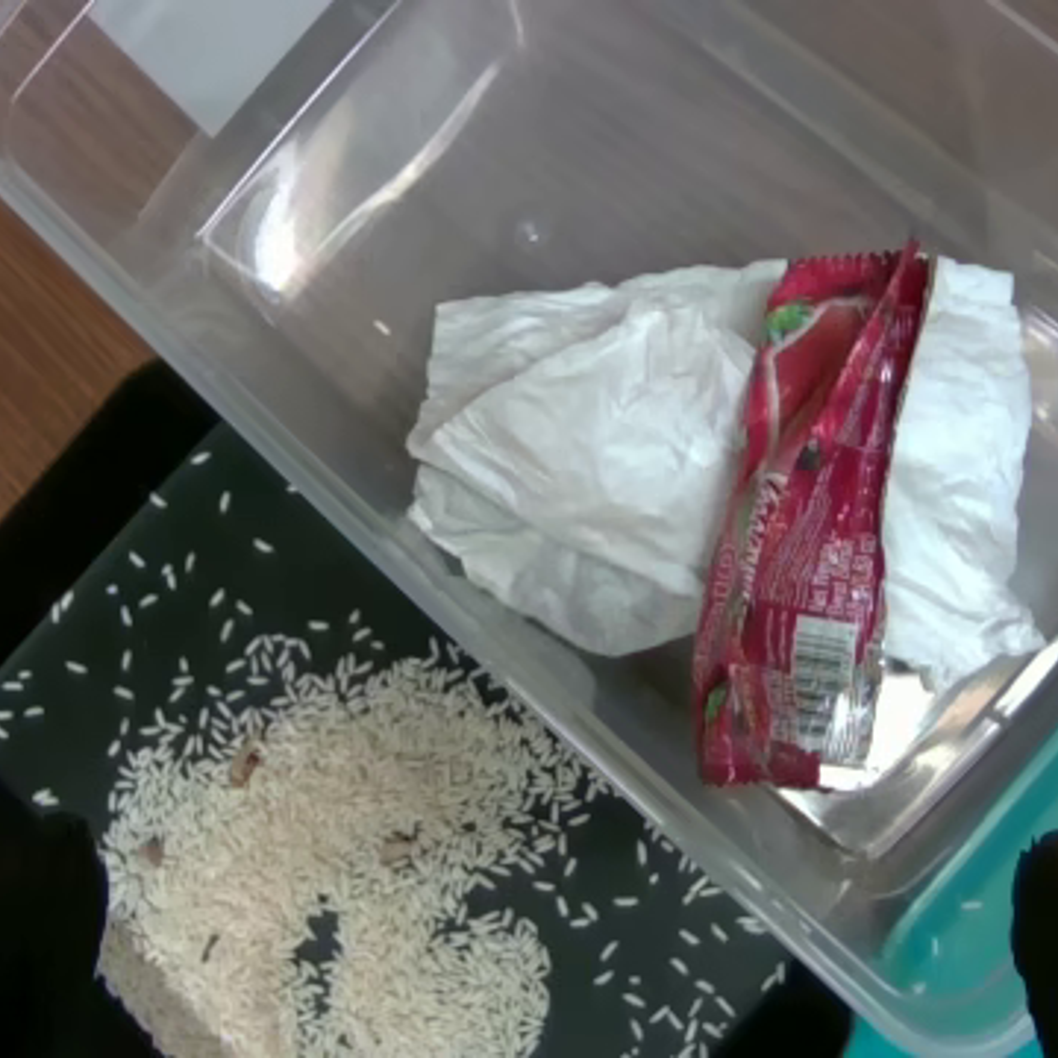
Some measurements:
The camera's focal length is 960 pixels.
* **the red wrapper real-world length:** 12.6cm
